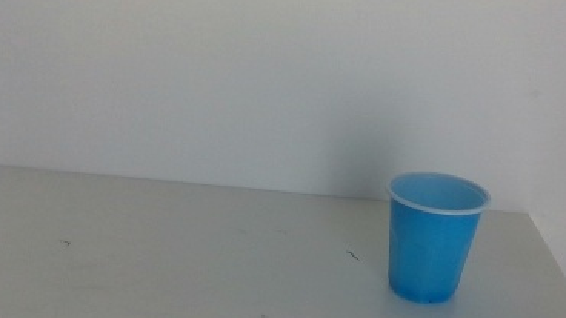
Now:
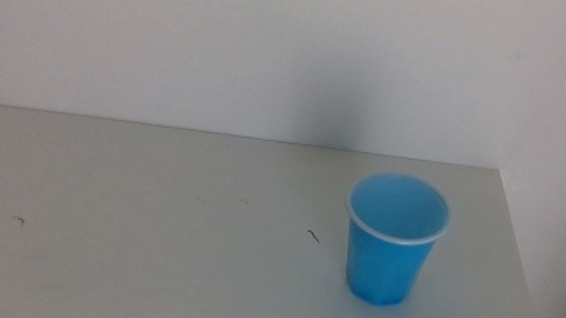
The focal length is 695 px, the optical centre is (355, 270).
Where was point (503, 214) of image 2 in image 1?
[540, 243]
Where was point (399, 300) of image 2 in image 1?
[445, 297]
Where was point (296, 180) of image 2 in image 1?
[332, 219]
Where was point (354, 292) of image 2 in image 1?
[398, 293]
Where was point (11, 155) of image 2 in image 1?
[61, 201]
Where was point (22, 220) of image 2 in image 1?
[69, 242]
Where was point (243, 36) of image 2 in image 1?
[281, 87]
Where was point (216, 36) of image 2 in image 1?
[256, 89]
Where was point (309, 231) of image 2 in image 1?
[349, 252]
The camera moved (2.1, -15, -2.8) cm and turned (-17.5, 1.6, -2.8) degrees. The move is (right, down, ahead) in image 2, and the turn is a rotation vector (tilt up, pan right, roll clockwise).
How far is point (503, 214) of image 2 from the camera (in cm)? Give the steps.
In image 1: (540, 243)
Lens distortion: small
Corrected for the turn = (540, 243) rotated by (17.5, -1.6, 2.8) degrees = (536, 31)
Shift in y = 31 - 214 = -183 px
Pixels from centre = 31 - 270 = -239 px
Depth = (focal length · move down - pixels from centre · move ahead) / shift = (695 · (-15) - (-239) · (-2.8)) / (-183) = (-10425 - 669.2) / (-183) = -11094.2 / (-183) = 60.6 cm
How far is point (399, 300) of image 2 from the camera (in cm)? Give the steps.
In image 1: (445, 297)
Lens distortion: small
Corrected for the turn = (445, 297) rotated by (17.5, -1.6, 2.8) degrees = (432, 85)
Shift in y = 85 - 300 = -215 px
Pixels from centre = 85 - 270 = -185 px
Depth = (focal length · move down - pixels from centre · move ahead) / shift = (695 · (-15) - (-185) · (-2.8)) / (-215) = (-10425 - 518) / (-215) = -10943 / (-215) = 50.9 cm
